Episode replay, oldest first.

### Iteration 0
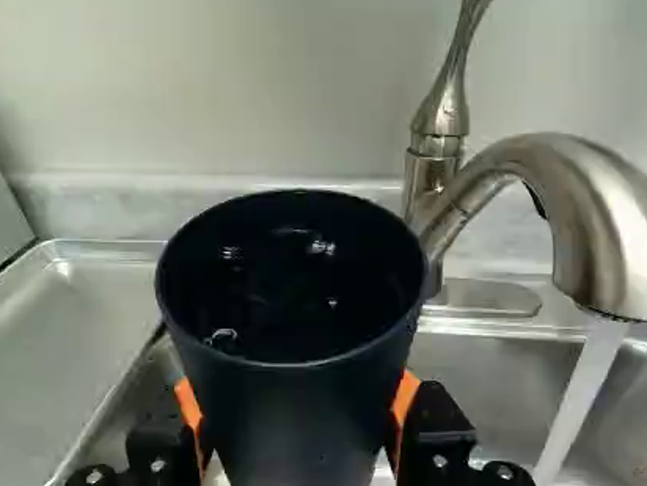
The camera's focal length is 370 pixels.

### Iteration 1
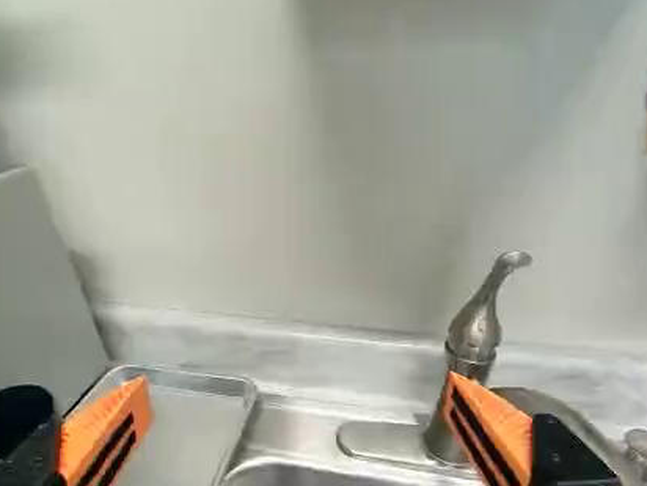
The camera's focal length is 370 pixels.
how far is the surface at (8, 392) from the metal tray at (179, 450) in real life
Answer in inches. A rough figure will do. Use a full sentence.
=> A string stretched from the metal tray at (179, 450) to the surface at (8, 392) would measure 8 inches.
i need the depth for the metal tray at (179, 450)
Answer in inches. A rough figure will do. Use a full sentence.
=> The depth at the metal tray at (179, 450) is 17 inches.
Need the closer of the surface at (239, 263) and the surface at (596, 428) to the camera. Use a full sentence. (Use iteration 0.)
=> For the surface at (239, 263) versus the surface at (596, 428), closer to the camera is the surface at (239, 263).
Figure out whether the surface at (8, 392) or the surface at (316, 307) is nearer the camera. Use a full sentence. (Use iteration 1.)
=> Between the surface at (316, 307) and the surface at (8, 392), the one more in the foreground is the surface at (8, 392).
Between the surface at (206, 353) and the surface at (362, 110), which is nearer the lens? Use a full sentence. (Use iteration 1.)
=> Of the two, the surface at (362, 110) and the surface at (206, 353), the one nearest the camera is the surface at (362, 110).
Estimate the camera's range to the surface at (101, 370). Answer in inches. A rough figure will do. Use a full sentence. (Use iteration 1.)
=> Judging by eye, the surface at (101, 370) is 20 inches from the camera.
